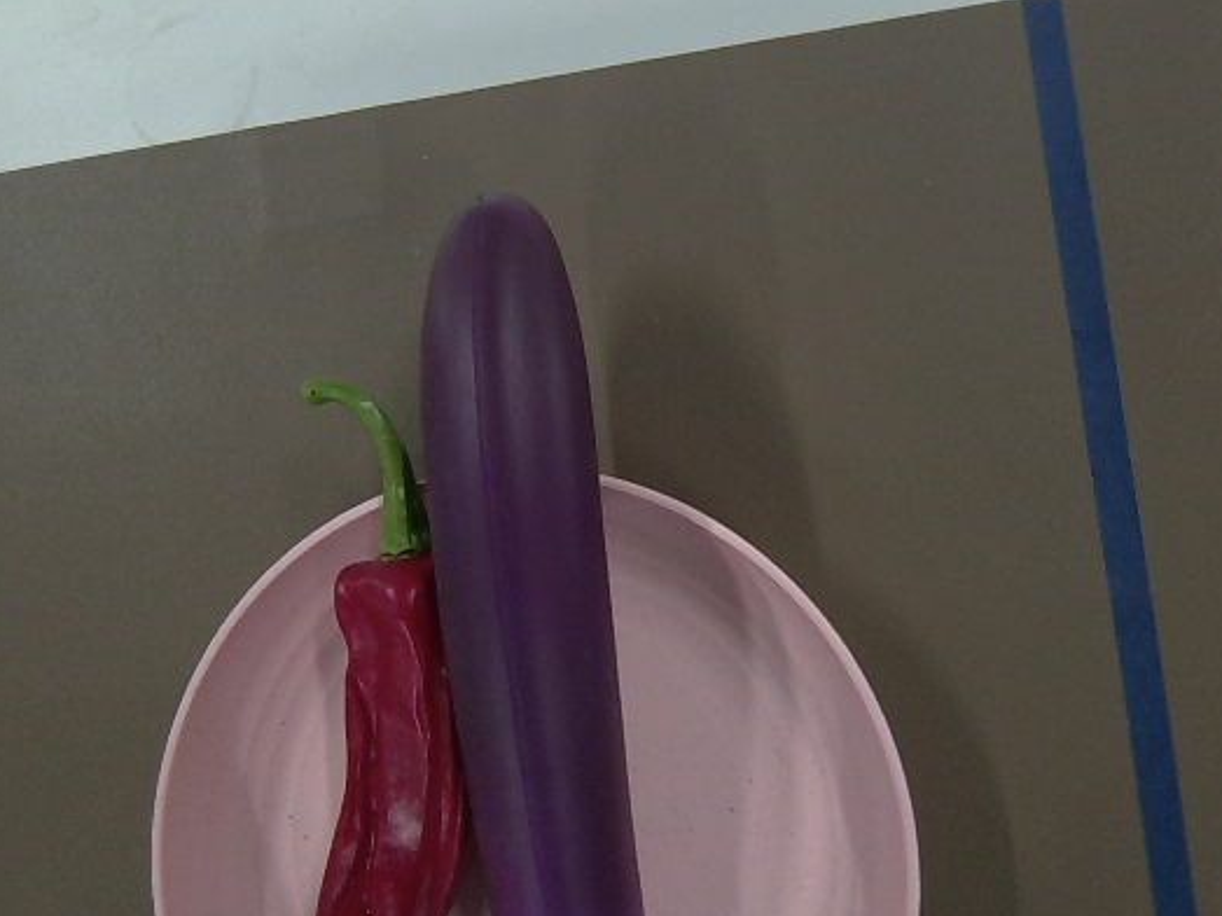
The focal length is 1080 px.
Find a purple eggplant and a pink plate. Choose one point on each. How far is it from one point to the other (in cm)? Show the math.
Purple eggplant: pixel (505, 393), depth ≈ 24.3 cm
Pink plate: pixel (769, 790), depth ≈ 29.0 cm
Gap across the image ≈ 12.2 cm
Depth gap = 29.0 - 24.3 = 4.7 cm
Distance = √(gap across the image² + depth gap²) = √(12.2² + 4.7²) = 13.1 cm
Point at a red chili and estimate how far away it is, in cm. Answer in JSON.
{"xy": [403, 823], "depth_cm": 26.9}
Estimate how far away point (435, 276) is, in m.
0.26
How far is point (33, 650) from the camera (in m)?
0.34
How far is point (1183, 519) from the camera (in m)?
0.28
